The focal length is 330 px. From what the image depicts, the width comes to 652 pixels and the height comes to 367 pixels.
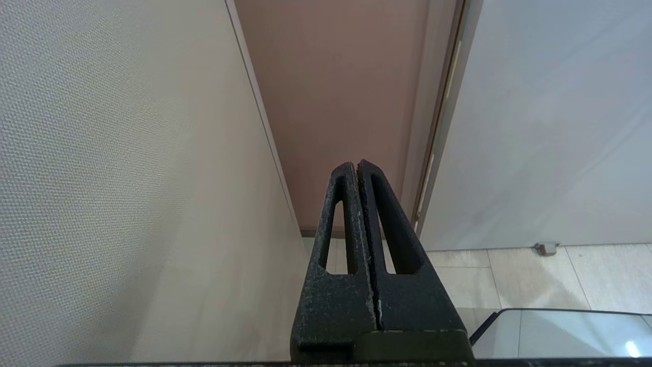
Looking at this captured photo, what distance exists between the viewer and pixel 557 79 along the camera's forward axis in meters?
0.449

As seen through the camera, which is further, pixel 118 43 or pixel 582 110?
pixel 582 110

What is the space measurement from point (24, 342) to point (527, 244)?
0.906 meters

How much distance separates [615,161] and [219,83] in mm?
655

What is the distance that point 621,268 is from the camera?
0.749 meters

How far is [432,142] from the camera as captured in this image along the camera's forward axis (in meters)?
0.579

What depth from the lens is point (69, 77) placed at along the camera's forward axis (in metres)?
0.162

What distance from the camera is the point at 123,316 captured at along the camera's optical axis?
20.4 cm

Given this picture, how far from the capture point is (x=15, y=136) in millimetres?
137

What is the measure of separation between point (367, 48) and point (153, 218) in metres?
0.399

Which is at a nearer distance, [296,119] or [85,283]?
[85,283]

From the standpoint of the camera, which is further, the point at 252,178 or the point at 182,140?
the point at 252,178

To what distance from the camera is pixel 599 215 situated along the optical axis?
2.278 feet

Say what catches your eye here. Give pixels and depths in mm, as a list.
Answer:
- tiled floor (561,276): 752 mm

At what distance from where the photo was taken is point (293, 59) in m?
0.520

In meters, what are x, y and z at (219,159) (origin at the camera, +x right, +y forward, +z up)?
(-0.107, 0.332, 0.028)

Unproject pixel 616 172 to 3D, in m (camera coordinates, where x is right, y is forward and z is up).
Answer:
(0.521, 0.585, 0.027)

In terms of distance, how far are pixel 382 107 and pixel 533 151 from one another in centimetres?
26.6
